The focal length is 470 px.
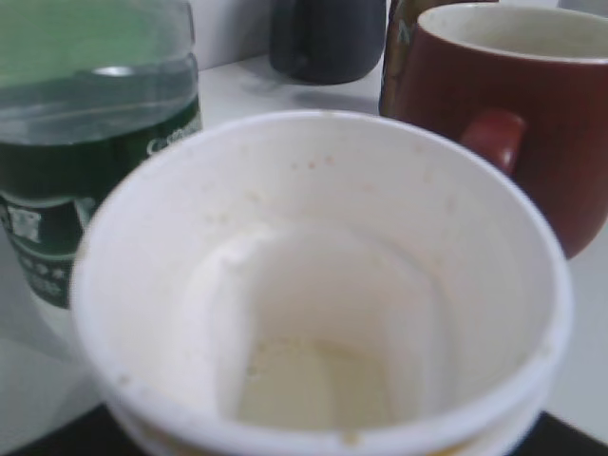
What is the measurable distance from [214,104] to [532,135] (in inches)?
8.95

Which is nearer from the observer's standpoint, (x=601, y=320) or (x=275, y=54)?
(x=601, y=320)

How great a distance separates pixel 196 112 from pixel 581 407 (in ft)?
0.443

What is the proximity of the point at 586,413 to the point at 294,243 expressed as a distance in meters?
0.096

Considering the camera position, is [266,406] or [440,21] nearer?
[266,406]

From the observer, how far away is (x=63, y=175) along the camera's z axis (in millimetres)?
105

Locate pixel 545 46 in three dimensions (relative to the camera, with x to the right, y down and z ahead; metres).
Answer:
(0.099, -0.068, 0.193)

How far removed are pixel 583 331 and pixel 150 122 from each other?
150mm

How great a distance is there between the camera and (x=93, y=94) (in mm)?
100

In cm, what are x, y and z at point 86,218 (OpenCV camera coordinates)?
(-5.1, 0.2, 11.1)

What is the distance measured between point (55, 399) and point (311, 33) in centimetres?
27.5

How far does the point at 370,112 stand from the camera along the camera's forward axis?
1.028 ft

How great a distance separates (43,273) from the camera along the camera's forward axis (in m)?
0.122

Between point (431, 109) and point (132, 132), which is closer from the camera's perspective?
point (132, 132)

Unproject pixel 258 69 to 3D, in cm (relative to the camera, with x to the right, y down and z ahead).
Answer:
(-3.7, -11.7, 38.7)

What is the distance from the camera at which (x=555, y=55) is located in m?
0.192

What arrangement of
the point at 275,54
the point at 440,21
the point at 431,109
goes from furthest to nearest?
the point at 275,54 → the point at 440,21 → the point at 431,109

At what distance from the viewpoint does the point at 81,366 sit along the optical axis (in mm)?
143

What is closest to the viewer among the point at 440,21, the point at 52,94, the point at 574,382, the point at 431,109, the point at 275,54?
the point at 52,94

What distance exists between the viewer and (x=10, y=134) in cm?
10.1

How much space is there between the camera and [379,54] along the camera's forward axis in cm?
36.3

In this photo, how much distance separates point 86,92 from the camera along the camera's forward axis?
100 millimetres

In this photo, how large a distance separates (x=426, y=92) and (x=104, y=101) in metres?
0.107
